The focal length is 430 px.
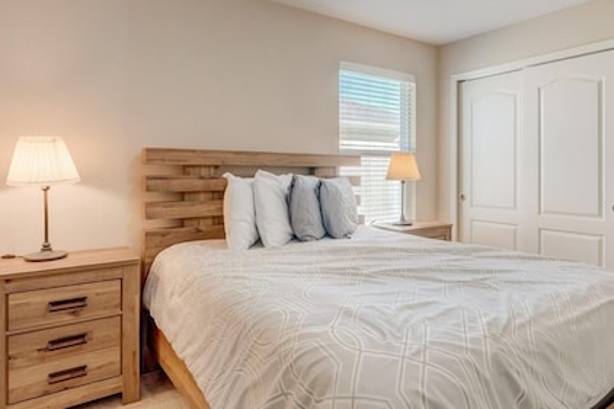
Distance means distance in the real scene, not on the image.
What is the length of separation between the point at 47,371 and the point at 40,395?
101 millimetres

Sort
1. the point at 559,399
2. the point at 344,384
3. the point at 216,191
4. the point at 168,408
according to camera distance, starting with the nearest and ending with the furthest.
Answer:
the point at 344,384 → the point at 559,399 → the point at 168,408 → the point at 216,191

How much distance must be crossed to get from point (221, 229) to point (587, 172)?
8.79 feet

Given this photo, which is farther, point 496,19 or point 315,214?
point 496,19

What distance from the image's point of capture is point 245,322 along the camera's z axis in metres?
1.46

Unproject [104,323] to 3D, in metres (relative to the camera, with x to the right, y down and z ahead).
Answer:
(-0.98, 0.58, 2.31)

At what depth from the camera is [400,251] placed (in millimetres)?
2172

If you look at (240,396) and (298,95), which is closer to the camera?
(240,396)

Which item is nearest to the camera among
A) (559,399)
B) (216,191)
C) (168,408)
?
(559,399)

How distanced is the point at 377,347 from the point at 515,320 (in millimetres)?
463

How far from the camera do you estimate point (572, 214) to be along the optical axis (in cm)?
311

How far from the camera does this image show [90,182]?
2.64 m

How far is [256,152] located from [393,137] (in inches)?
57.3

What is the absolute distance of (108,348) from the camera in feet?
7.67

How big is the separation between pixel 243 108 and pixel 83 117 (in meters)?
0.97

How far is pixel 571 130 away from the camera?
306cm

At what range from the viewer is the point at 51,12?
2.49 meters

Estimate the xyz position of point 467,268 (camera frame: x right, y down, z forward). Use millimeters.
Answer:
(689, 272, 1783)

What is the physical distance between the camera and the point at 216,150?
9.61 ft

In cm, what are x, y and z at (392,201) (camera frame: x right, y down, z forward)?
(81, -3, 398)

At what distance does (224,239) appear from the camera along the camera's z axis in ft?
9.46

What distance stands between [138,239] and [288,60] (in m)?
1.63

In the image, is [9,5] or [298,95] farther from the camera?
[298,95]
